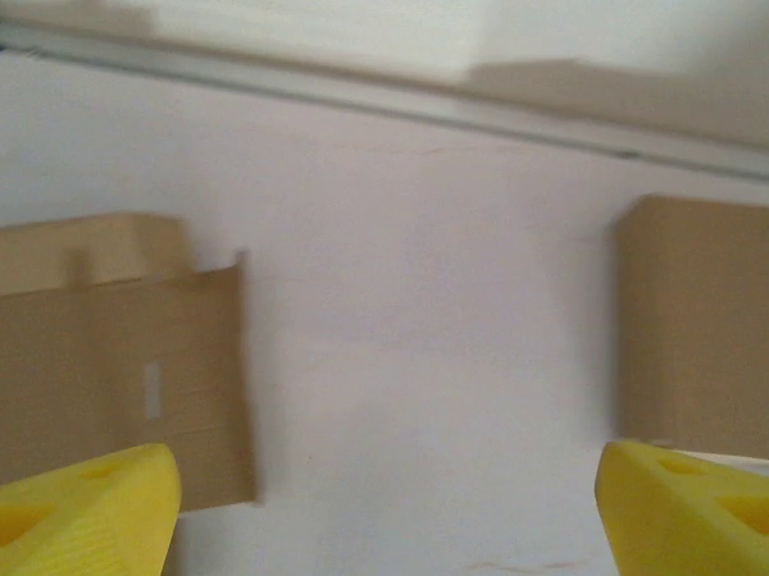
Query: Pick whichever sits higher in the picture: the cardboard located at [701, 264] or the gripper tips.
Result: The cardboard located at [701, 264].
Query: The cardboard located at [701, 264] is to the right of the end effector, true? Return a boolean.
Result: True
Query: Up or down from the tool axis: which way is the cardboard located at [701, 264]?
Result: Down.
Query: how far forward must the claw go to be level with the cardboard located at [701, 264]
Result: 20.7cm.
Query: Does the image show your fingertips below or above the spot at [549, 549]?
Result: Above.
